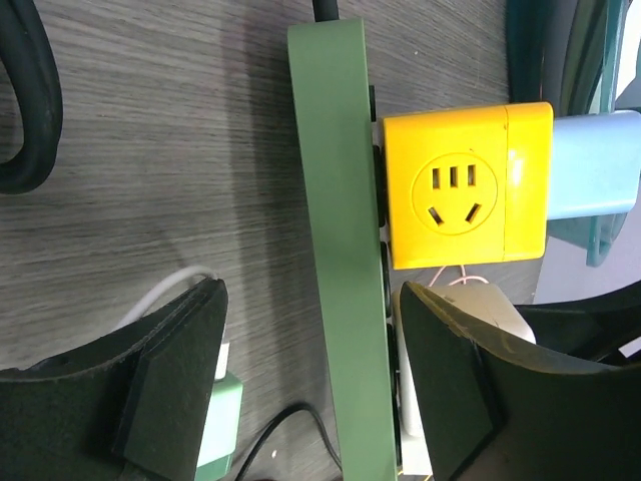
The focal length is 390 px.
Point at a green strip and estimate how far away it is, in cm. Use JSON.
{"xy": [328, 64], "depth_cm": 13.6}
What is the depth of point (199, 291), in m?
0.131
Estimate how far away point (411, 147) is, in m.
0.139
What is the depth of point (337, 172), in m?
0.149
